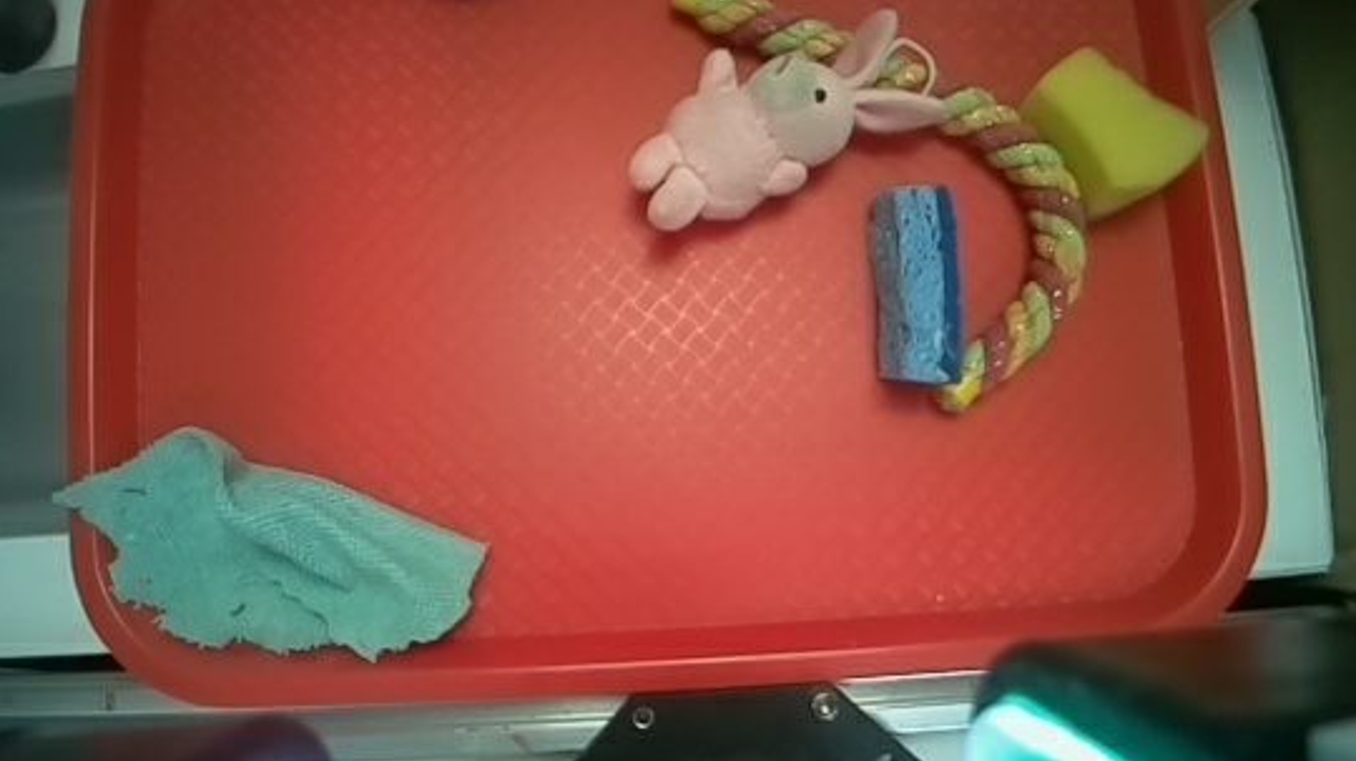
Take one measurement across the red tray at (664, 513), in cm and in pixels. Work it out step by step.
Actual size ~ 41.0 cm
Opposite edges: (70, 293), (1237, 245)
Size in the image = sqrt((1237 - 70)**2 + (293 - 245)**2) = 1168 px
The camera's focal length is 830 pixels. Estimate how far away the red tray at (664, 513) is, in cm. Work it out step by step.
Depth = focal length * actual size / size in the image = 830 * 41.0 / 1168 = 29.1 cm
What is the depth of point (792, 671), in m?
0.273
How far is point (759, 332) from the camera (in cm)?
29.1
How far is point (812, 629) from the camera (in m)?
0.282
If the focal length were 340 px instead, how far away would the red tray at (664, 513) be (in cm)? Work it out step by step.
Depth = focal length * actual size / size in the image = 340 * 41.0 / 1168 = 11.9 cm
